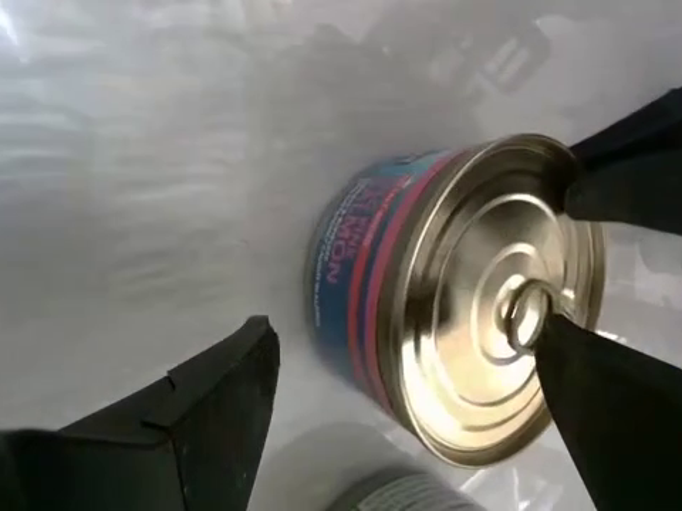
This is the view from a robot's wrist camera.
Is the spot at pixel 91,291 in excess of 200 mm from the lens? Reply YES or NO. NO.
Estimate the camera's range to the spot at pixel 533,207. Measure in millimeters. That's 125 mm.
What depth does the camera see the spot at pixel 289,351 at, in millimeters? 132 mm, roughly.
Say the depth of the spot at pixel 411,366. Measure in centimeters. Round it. Approximately 11 cm.
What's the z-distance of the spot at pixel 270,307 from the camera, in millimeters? The spot at pixel 270,307 sits about 127 mm away.
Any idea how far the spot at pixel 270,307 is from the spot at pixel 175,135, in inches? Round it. Close to 2 in.
